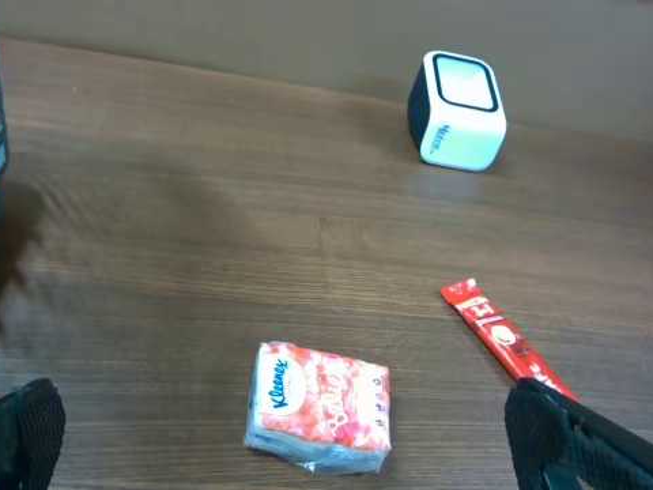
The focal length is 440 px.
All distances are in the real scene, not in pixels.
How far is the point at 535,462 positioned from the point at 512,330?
0.860 ft

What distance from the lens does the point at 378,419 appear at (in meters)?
0.227

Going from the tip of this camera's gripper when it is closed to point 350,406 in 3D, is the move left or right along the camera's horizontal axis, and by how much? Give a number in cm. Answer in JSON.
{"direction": "right", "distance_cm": 2.1}

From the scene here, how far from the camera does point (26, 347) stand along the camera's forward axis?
0.760ft

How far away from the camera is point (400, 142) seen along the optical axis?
0.530 m

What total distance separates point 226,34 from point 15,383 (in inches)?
18.39

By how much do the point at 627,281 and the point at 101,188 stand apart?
47.5 centimetres

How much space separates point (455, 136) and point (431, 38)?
17.2 cm

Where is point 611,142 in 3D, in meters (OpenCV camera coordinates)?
(0.425, -0.154, 0.695)

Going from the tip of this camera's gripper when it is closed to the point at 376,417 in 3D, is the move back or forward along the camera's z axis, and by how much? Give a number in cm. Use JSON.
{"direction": "forward", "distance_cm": 13.3}

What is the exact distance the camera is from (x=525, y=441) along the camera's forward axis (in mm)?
91

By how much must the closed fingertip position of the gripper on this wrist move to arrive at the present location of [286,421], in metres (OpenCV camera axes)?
(-0.011, 0.052, 0.119)

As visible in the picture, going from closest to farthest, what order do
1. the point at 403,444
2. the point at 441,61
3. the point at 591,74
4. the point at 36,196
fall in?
the point at 403,444 < the point at 36,196 < the point at 441,61 < the point at 591,74

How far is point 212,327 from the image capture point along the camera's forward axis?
0.275m

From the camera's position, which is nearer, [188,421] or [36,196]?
[188,421]

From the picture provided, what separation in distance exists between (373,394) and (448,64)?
0.416 m

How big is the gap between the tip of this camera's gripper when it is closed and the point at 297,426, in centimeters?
13.2

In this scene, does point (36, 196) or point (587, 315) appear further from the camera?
point (587, 315)

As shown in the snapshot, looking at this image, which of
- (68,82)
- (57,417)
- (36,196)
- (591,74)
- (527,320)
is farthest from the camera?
(591,74)

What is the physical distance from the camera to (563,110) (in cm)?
66.6

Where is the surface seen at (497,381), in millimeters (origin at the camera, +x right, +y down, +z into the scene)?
(113, 91, 303)

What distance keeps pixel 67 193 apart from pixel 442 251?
0.314 m

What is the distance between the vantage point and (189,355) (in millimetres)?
257

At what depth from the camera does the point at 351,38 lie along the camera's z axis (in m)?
0.562

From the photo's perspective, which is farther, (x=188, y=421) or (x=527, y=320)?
(x=527, y=320)

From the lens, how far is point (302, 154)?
0.457 m

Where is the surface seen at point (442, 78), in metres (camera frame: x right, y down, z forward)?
(0.128, -0.185, 0.501)
